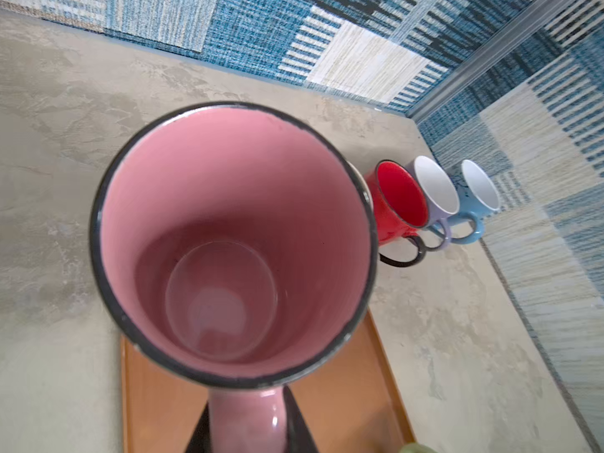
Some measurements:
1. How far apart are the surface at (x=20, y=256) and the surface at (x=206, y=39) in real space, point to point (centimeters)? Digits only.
35.4
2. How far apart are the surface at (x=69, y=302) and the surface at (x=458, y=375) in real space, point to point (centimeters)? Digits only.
46.6
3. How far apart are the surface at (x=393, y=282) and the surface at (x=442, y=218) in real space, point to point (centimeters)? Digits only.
10.3
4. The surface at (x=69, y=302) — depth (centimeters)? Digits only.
18.7
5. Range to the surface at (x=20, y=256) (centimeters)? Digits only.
17.7
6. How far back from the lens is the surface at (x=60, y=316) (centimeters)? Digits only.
18.1
